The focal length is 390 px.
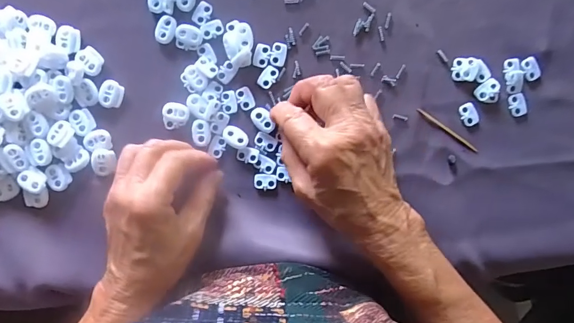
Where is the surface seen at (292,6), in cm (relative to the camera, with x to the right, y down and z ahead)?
(0.4, -12.7, 33.0)

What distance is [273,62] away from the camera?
1.076ft

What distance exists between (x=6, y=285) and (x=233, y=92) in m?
0.251

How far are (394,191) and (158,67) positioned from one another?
0.697ft

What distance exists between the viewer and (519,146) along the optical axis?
1.120 ft

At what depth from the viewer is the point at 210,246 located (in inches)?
12.10

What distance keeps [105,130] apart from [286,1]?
0.604ft

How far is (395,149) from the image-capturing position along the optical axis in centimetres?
33.7

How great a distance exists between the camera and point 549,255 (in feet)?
1.112

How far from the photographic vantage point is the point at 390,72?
0.334 m

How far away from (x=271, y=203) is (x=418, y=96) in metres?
0.151

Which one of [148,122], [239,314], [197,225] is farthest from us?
[148,122]

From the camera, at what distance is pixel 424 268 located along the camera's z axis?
274mm

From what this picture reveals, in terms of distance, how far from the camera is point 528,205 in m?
0.336

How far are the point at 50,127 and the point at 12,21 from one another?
8.7 cm

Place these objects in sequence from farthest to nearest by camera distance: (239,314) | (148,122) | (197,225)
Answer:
(148,122)
(197,225)
(239,314)

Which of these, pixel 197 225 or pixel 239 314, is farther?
pixel 197 225

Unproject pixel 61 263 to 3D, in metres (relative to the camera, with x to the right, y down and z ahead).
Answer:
(-0.188, 0.085, 0.312)

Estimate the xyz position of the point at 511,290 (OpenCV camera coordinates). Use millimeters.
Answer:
(365, 212, 651)

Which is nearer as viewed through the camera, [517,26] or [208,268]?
[208,268]

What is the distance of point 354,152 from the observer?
0.866ft

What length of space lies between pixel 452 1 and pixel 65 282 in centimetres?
39.1

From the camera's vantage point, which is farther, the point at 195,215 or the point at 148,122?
the point at 148,122
